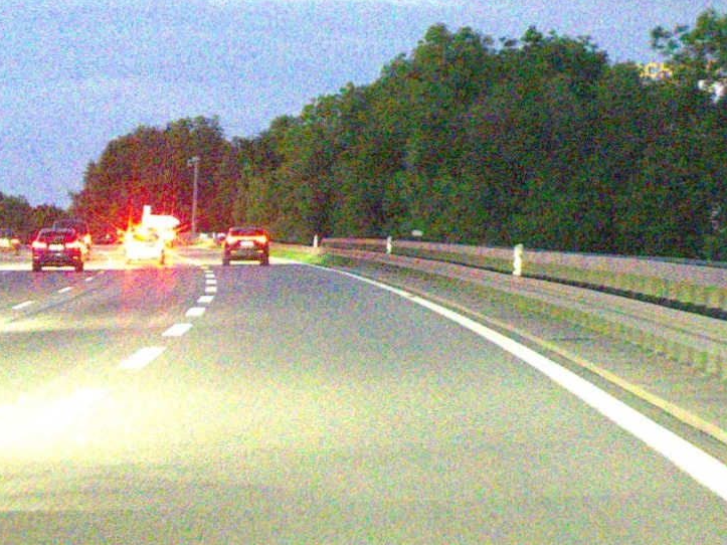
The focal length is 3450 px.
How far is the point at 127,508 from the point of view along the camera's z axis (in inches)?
711

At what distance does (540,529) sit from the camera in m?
16.8

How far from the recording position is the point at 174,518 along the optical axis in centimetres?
1736

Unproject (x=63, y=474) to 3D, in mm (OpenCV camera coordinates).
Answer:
(-1789, 1194, 20584)

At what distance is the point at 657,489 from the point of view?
62.8 ft

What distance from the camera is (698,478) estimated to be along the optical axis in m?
19.7

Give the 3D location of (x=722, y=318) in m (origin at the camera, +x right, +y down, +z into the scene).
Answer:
(3.38, 0.43, 32.34)

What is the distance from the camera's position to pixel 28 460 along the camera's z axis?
21593mm

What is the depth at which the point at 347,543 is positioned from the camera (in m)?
16.1

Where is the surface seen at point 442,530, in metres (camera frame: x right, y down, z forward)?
(0.39, 1.25, 16.77)

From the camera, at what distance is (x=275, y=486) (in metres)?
19.5

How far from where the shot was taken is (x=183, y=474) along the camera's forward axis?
20.6 m
